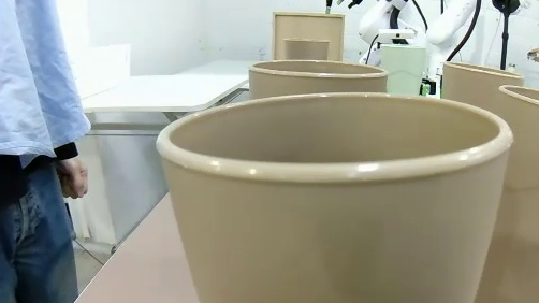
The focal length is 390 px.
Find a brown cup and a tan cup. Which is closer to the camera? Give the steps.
Brown cup: pixel (296, 48), depth ≈ 69.0 cm
Tan cup: pixel (335, 214), depth ≈ 5.7 cm
Depths: 5.7 < 69.0
Answer: tan cup
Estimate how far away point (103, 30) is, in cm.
166.9
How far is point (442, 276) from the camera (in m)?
0.07
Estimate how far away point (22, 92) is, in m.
0.35
